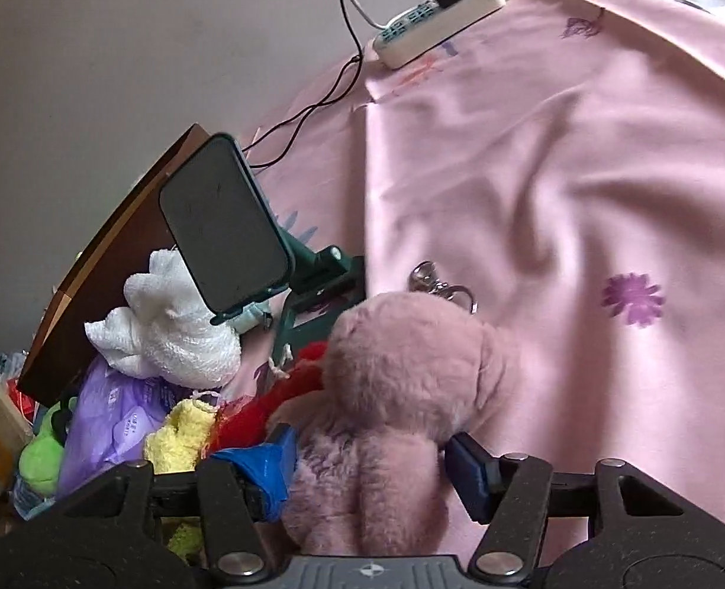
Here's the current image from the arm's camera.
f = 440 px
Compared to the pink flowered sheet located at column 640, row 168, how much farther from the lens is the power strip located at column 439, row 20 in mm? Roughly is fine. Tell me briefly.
Just about 249 millimetres.
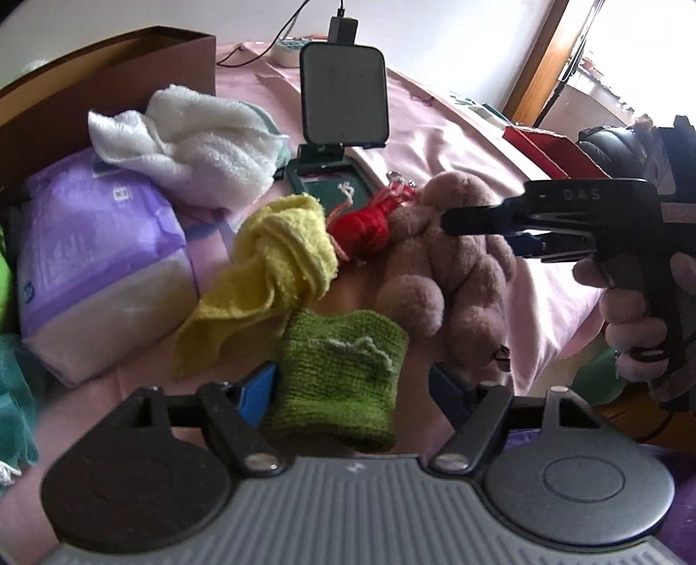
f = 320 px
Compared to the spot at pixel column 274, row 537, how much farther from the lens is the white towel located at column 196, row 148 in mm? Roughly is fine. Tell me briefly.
Just about 134 millimetres.
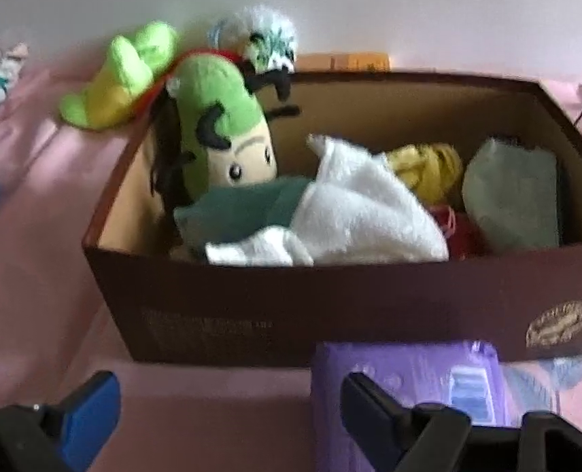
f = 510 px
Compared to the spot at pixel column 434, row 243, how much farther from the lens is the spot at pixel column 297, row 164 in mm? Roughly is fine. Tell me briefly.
Just about 166 millimetres.
